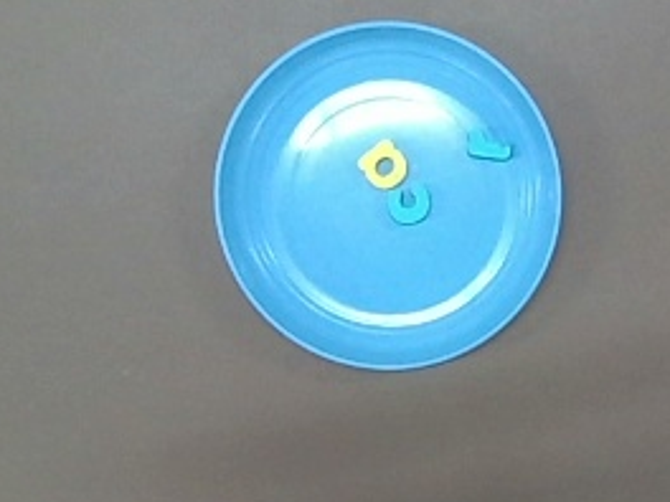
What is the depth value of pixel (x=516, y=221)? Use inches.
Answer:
22.4 in
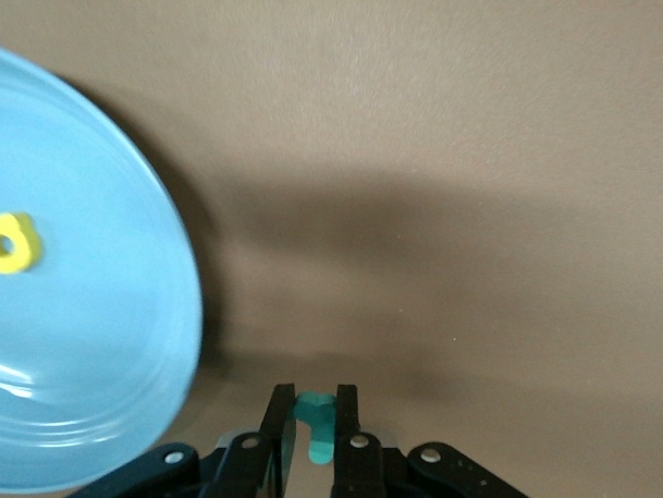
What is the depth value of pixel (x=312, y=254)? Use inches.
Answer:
7.3 in
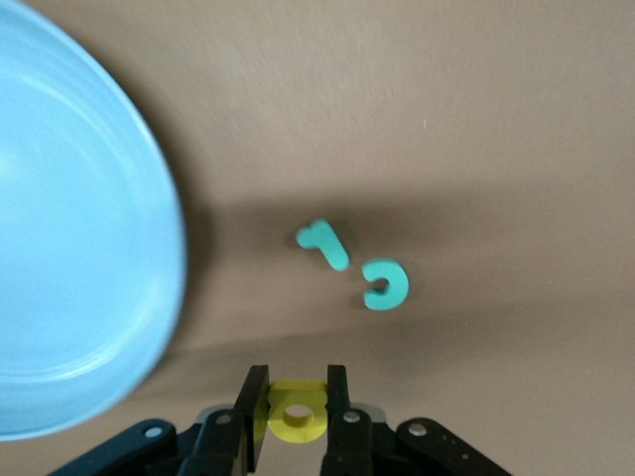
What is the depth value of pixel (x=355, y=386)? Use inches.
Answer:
7.9 in
